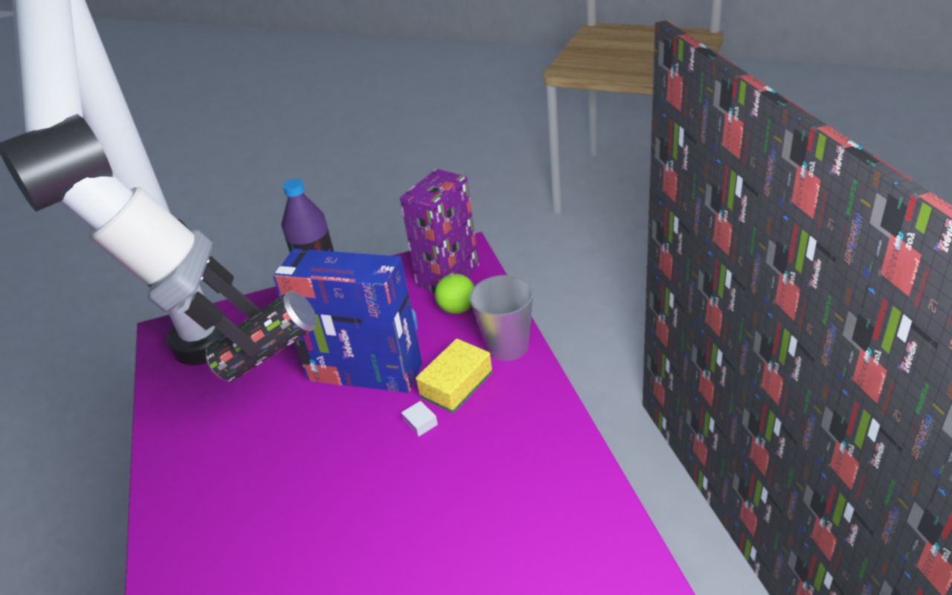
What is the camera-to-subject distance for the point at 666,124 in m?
1.370

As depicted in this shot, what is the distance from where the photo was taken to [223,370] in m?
0.950

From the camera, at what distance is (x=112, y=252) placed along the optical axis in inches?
32.99

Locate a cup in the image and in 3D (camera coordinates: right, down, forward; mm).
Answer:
[507, 327], at (44, 42, 1117)

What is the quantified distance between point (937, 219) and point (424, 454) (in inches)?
25.76

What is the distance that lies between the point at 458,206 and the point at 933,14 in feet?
8.287

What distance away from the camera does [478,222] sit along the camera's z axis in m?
2.552

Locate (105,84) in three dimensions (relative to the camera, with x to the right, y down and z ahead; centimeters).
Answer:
(-45.0, -25.9, 97.5)

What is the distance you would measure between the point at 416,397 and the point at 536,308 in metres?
1.097

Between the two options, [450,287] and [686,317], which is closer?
[450,287]

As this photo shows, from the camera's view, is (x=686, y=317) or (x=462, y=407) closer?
(x=462, y=407)

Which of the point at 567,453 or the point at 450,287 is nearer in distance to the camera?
the point at 567,453

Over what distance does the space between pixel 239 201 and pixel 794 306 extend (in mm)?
2138

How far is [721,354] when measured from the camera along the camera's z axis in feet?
4.617

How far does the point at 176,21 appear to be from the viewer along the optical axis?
14.510 feet

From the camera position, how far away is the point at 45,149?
0.775 m

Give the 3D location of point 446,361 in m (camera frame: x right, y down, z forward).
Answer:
(-0.041, 0.089, 1.124)

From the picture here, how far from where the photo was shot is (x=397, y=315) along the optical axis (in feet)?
3.505
